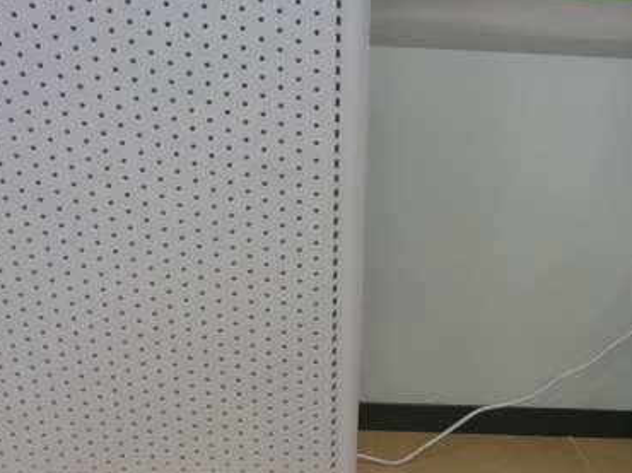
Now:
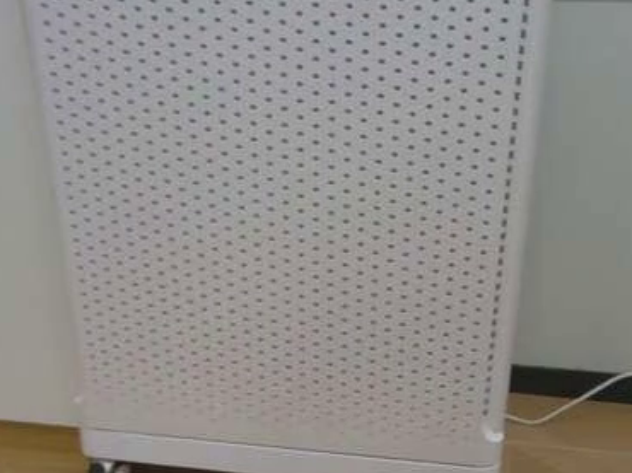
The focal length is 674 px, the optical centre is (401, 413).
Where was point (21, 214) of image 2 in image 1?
out of view
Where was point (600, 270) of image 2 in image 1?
[452, 307]
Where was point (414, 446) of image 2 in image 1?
out of view
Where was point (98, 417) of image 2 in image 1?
out of view
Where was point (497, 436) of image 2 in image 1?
out of view
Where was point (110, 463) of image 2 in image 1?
out of view
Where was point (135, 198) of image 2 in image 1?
out of view
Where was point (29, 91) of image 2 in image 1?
out of view
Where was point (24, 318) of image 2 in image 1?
out of view
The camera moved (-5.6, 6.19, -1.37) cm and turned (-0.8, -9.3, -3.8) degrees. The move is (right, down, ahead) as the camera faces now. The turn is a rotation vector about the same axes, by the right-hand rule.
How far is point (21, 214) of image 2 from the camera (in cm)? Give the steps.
In image 1: out of view, so can't triangulate
Depth ≈ 83.3 cm
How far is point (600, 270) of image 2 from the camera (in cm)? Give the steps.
In image 1: (452, 307)
Lens distortion: small
With the camera's turn undone = (452, 307) rotated by (0.8, 9.3, 3.8) degrees = (572, 302)
Disparity in y = 302 - 270 = 32 px
Pixels from centre = 302 - 413 = -111 px
Depth = (focal length * move down - pixels from centre * move ahead) / disparity = (674 * 6.19 - (-111) * (-1.37)) / 32 = (4172.06 - 152.07) / 32 = 4019.99 / 32 = 125.6 cm
